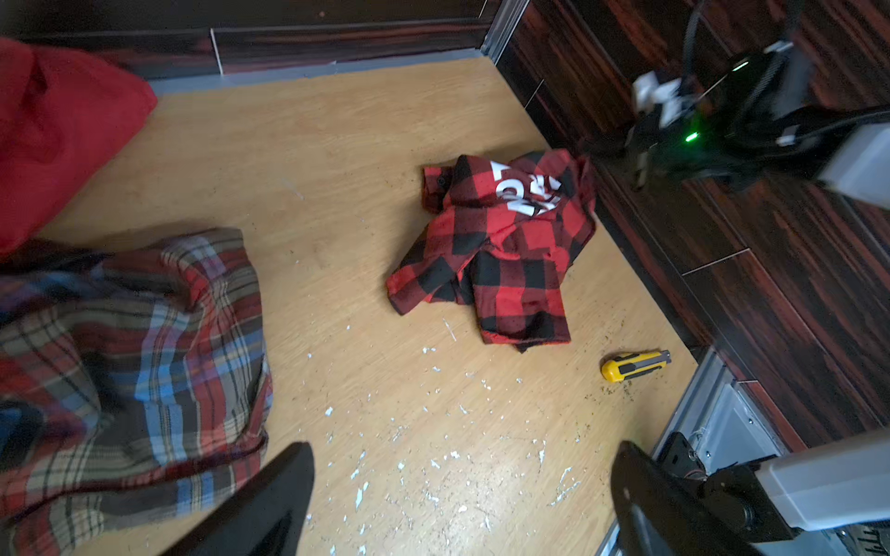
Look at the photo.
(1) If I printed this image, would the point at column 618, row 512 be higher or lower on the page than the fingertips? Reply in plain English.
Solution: The point at column 618, row 512 is lower in the image.
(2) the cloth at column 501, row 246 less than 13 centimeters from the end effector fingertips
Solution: no
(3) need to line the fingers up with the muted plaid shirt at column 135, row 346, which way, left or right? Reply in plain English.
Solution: The side of the gripper that the muted plaid shirt at column 135, row 346 is on is the left.
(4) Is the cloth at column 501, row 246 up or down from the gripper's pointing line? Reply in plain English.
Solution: For pointing at the cloth at column 501, row 246, the required vertical shift in the gripper's frame is down.
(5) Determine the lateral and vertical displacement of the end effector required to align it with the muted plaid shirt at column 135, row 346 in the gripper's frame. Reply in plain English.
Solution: In the tool frame, pointing the fingers straight at the muted plaid shirt at column 135, row 346 calls for a shift of 20.8 centimeters left and 4.1 centimeters down.
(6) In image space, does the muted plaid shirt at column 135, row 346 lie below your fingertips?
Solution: No.
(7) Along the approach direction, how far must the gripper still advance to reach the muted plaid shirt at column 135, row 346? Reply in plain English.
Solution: The muted plaid shirt at column 135, row 346 lies ahead of the gripper tips, along the gripper axis, by 10.6 centimeters.
